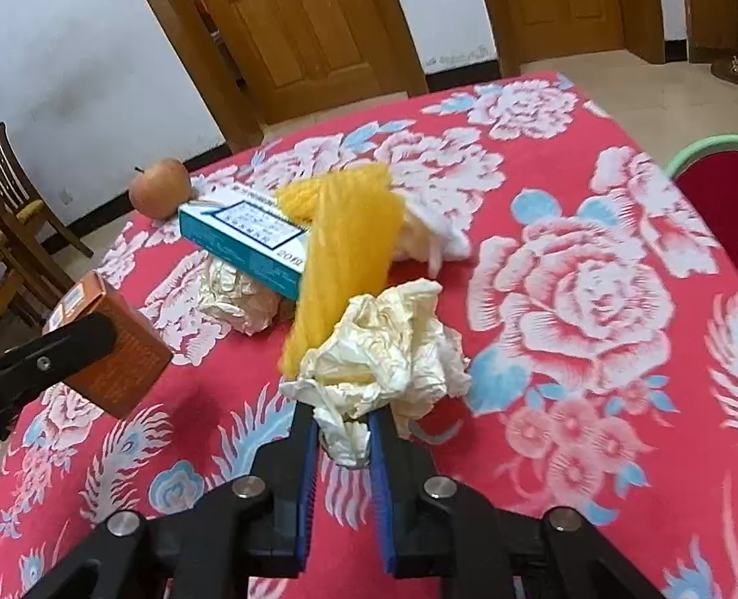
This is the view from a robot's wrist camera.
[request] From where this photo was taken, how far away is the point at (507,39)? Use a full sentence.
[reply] The distance between the lens and the point at (507,39) is 151 cm.
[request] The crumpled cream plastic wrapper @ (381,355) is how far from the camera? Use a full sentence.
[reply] The distance between the lens and the crumpled cream plastic wrapper @ (381,355) is 11 cm.
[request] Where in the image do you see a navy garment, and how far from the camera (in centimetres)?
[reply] There isn't a navy garment in this view.
